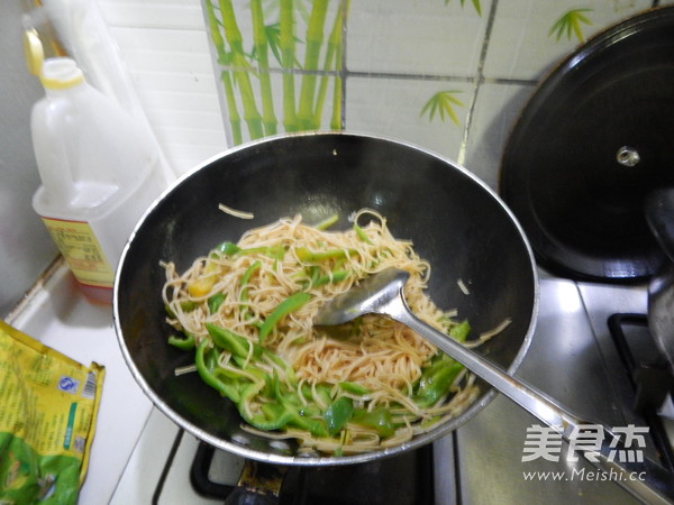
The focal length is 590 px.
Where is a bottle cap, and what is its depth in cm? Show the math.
Position in the image: (49, 66)
Endpoints: (24, 43), (73, 85)
Size in pixels = √((73 − 24)² + (85 − 43)²) = 65 px
True size ≈ 5.4 cm
Depth = focal length × true size / size in pixels = 590 × 5.4 / 65 = 49.0 cm
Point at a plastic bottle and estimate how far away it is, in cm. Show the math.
Position in the image: (91, 174)
Endpoints: (71, 60), (109, 300)
Size in pixels = √((109 − 71)² + (300 − 60)²) = 243 px
True size ≈ 21.7 cm
Depth = focal length × true size / size in pixels = 590 × 21.7 / 243 = 52.7 cm
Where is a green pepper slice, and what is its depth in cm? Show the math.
Position in the image: (282, 312)
Endpoints: (260, 333), (304, 292)
Size in pixels = √((304 − 260)² + (333 − 292)²) = 60 px
True size ≈ 5.2 cm
Depth = focal length × true size / size in pixels = 590 × 5.2 / 60 = 51.1 cm
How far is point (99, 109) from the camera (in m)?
0.520
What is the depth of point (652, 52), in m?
0.482
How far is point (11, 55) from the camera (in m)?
0.506
